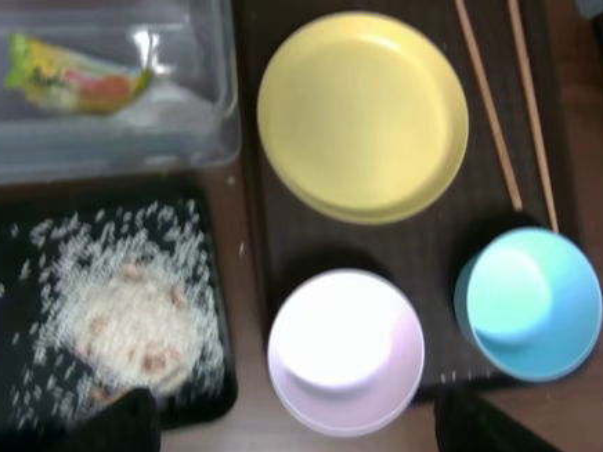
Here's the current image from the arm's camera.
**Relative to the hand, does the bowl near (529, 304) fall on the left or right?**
For the bowl near (529, 304), it's right.

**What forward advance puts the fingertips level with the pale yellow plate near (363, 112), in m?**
The pale yellow plate near (363, 112): 0.342m.

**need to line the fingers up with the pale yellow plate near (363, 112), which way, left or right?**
I'm going with right.

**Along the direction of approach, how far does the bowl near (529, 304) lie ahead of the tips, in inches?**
Something like 10.6in.

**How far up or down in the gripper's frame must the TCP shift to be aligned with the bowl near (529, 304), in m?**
You'd move 0.150m down.

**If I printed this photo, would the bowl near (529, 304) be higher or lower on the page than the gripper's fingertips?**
In the photo, the bowl near (529, 304) appears higher than the gripper's fingertips.

